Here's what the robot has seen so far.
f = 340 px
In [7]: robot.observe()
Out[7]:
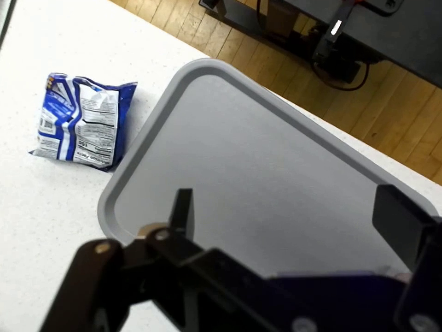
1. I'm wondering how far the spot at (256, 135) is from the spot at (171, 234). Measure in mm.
359 mm
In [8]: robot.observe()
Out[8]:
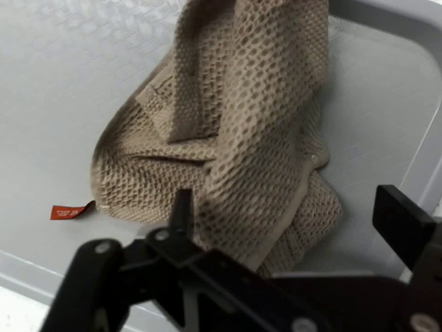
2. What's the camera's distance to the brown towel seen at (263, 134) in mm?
172 mm
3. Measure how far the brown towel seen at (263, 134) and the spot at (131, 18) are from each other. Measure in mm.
143 mm
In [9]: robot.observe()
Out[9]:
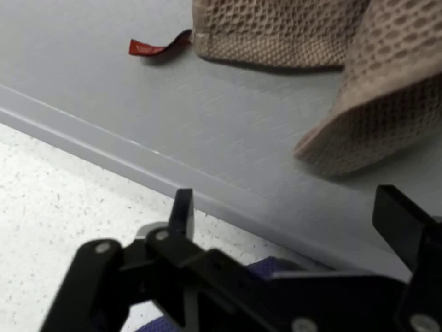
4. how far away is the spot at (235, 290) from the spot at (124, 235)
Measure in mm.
194 mm
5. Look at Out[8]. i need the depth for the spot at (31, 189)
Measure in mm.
283 mm
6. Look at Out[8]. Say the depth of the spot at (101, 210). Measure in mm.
262 mm
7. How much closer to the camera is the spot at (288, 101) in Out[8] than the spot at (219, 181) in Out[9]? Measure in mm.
56 mm
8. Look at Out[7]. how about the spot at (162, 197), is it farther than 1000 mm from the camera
no
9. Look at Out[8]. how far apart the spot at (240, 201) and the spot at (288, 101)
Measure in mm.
58 mm
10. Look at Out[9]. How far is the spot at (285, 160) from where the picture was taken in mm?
221 mm
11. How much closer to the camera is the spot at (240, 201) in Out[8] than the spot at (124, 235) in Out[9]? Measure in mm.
76 mm
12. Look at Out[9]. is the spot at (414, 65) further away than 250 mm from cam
no
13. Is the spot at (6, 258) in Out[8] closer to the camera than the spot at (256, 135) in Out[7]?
yes
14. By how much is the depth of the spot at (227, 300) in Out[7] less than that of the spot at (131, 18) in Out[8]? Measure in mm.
162 mm
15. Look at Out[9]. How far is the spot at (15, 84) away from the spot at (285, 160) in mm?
198 mm
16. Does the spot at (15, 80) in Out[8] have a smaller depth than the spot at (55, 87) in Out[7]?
yes
